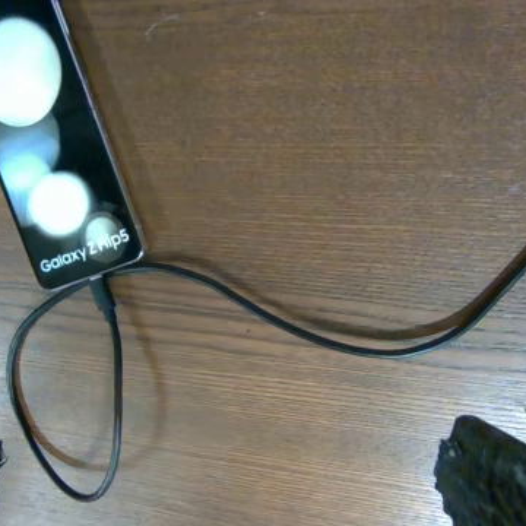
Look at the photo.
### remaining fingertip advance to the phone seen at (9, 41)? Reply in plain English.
Moving straight along its axis, the tool tip reaches the level of the phone seen at (9, 41) after 20.9 centimeters.

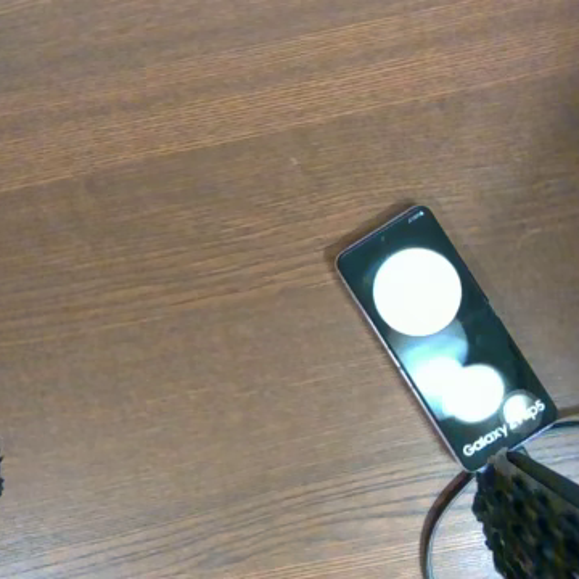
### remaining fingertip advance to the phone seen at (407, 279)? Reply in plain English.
Moving straight along its axis, the tool tip reaches the level of the phone seen at (407, 279) after 23.4 centimeters.

